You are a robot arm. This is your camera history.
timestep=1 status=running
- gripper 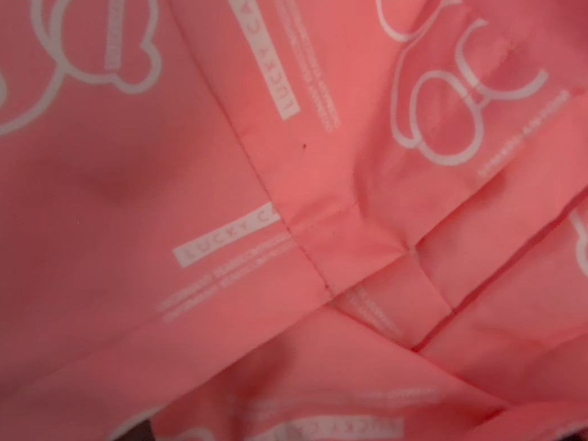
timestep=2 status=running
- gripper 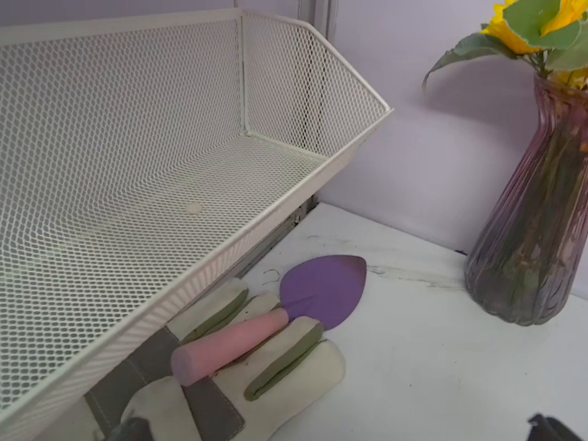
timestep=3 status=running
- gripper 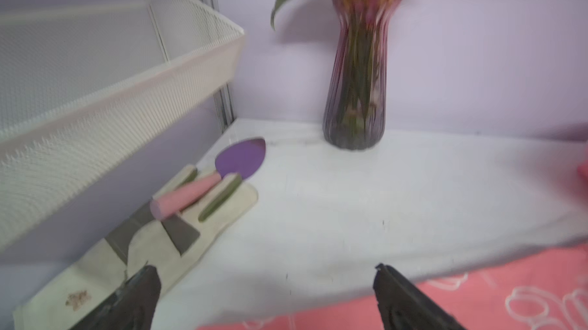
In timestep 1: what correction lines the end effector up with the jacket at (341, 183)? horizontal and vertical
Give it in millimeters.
left: 2 mm, up: 52 mm
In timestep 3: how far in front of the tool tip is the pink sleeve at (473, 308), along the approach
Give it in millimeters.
51 mm
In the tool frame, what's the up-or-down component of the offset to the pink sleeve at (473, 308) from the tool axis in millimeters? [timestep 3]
down: 111 mm
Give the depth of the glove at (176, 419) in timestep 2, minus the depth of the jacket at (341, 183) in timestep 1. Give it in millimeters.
172 mm
